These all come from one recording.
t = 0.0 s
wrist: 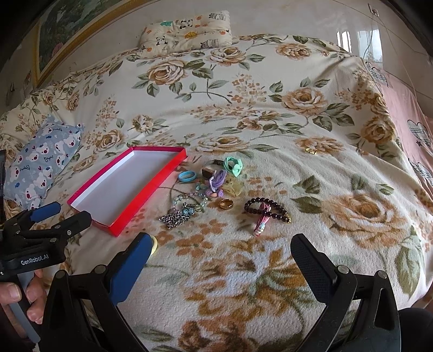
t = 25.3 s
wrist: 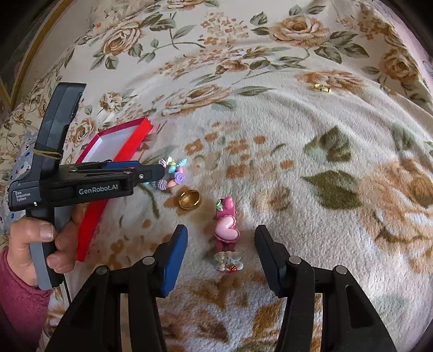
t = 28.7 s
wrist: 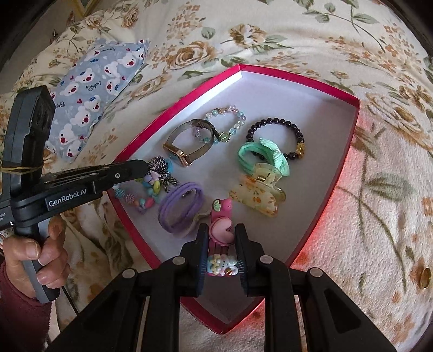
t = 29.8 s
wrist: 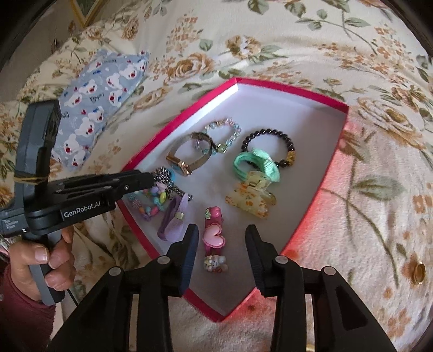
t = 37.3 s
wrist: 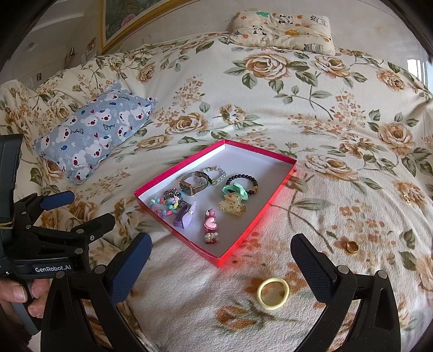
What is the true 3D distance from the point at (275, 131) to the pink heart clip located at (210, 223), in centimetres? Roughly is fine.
42
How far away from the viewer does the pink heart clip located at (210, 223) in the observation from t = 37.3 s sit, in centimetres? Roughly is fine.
24
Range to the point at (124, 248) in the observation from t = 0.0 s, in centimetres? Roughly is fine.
22
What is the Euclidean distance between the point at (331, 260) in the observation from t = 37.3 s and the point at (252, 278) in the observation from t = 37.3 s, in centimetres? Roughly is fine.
11
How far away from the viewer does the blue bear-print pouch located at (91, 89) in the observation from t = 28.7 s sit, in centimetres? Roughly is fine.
36
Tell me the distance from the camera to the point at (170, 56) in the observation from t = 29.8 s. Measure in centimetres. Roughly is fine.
42
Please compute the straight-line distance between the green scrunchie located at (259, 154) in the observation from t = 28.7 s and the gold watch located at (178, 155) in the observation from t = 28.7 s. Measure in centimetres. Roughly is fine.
8
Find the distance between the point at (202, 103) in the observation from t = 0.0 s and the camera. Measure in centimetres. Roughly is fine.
60
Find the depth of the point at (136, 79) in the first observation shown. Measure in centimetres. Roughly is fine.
55
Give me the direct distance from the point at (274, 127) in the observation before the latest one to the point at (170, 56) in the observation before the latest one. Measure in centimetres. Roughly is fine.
49
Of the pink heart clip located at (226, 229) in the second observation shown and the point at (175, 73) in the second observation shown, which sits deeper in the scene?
point at (175, 73) in the second observation shown
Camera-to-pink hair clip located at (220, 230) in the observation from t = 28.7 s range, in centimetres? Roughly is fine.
12
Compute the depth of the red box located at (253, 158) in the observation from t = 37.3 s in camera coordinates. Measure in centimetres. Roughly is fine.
41
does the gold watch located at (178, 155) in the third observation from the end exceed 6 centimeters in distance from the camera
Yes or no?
yes
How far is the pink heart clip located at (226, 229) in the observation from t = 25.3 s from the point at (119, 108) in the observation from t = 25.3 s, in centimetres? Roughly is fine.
58
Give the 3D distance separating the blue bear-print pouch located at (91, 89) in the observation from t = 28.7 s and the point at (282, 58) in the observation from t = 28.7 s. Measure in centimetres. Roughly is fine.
57
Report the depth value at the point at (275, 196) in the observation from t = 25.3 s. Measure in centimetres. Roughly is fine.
13
